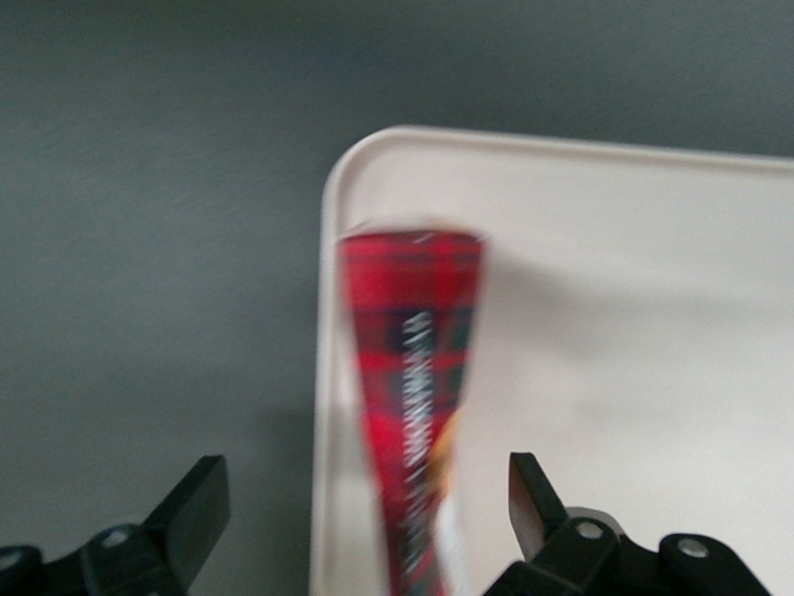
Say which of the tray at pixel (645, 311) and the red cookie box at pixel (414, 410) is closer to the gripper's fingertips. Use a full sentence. Comparing the tray at pixel (645, 311) with the red cookie box at pixel (414, 410), the fingertips are nearer to the red cookie box.
